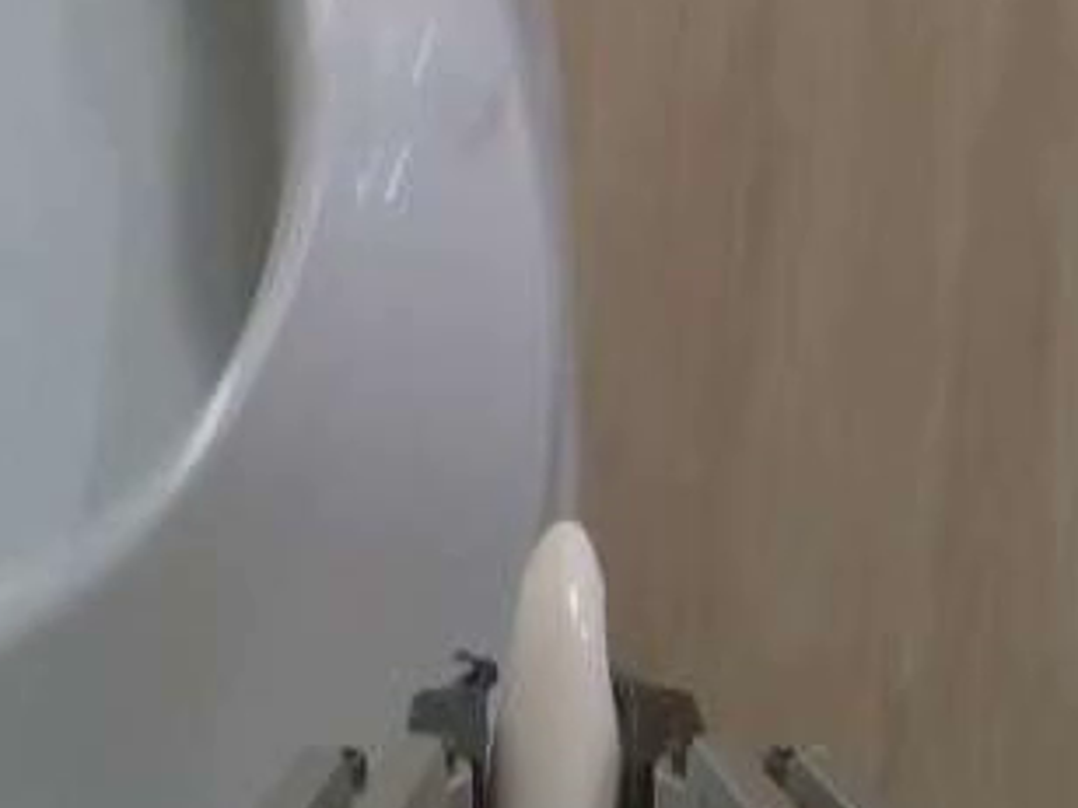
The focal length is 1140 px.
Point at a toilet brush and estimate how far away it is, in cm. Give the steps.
Location: (558, 683)
Endpoints: (498, 689), (610, 689)
Size in pixels = 610 - 498 = 112 px
Actual size ≈ 1.9 cm
Distance from the camera = focal length × actual size / size in pixels = 1140 × 1.9 / 112 = 19.3 cm
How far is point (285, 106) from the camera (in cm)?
29.2
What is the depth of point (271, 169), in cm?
29.9
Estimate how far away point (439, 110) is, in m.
0.302
